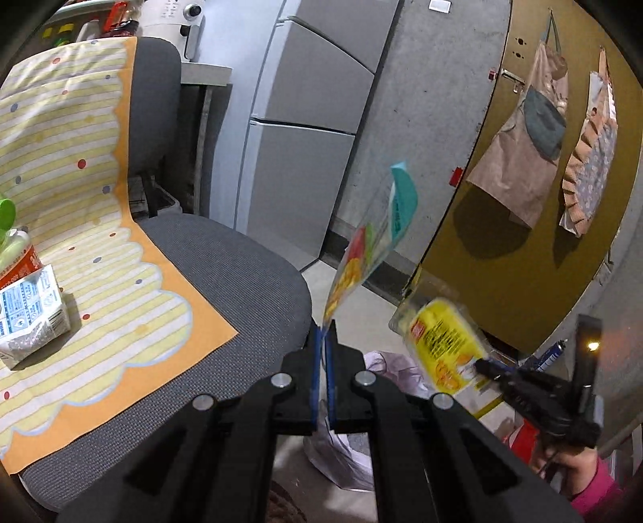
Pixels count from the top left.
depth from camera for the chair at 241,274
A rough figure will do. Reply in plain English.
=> The camera's distance to the chair at 241,274 comes out to 28 centimetres.
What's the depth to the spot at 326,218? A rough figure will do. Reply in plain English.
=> Looking through the camera, the spot at 326,218 is about 101 centimetres away.
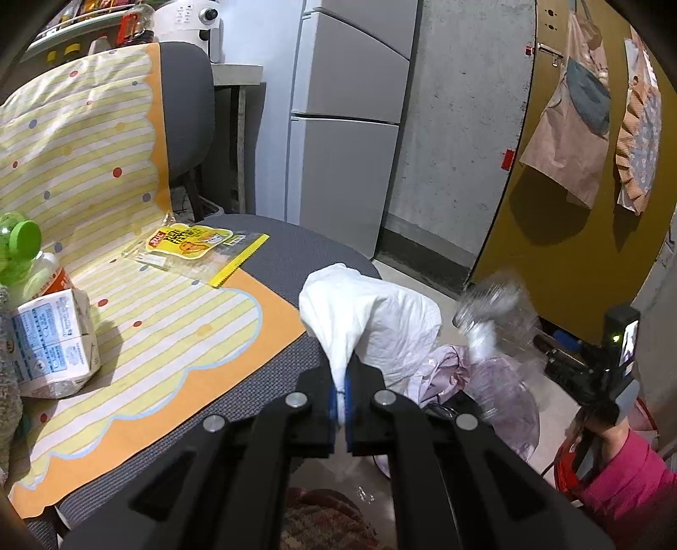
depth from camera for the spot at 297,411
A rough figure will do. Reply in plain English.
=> The camera's distance to the spot at 297,411 comes out to 7 centimetres.
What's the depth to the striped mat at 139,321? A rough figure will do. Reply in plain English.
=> Looking through the camera, the striped mat at 139,321 is about 19 centimetres away.
